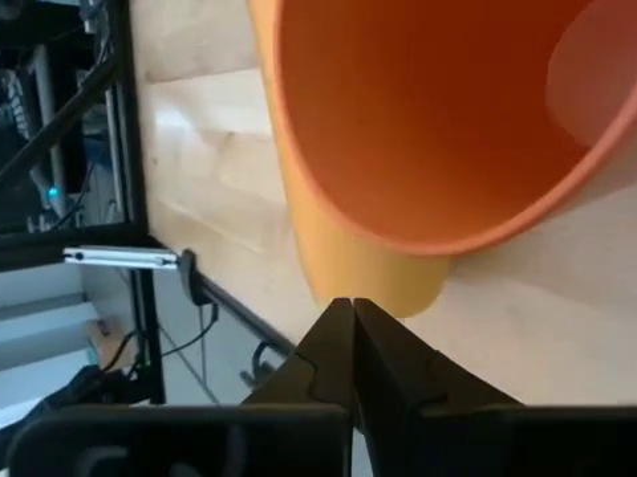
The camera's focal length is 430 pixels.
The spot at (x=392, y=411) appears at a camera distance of 7 centimeters.
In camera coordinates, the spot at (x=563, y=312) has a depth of 16 centimeters.
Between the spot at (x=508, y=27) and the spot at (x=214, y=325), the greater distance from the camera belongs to the spot at (x=214, y=325).
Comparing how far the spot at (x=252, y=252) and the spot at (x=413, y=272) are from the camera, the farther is the spot at (x=252, y=252).
